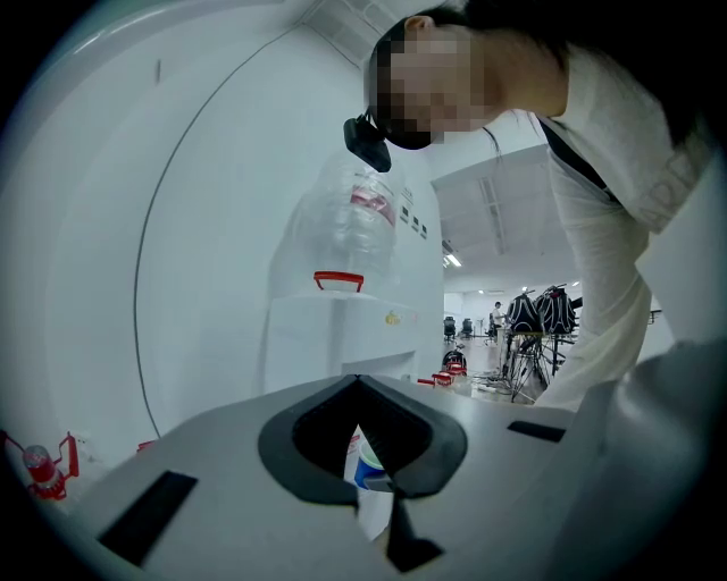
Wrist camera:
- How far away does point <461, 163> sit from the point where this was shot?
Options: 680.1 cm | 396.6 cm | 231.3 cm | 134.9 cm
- 134.9 cm
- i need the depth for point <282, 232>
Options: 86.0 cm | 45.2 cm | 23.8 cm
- 45.2 cm
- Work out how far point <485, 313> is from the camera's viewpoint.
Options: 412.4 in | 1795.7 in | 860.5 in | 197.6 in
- 197.6 in
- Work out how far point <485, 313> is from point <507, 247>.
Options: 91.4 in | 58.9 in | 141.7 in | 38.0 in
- 91.4 in
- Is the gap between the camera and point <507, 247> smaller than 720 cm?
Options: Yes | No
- Yes
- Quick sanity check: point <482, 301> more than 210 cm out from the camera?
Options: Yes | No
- Yes
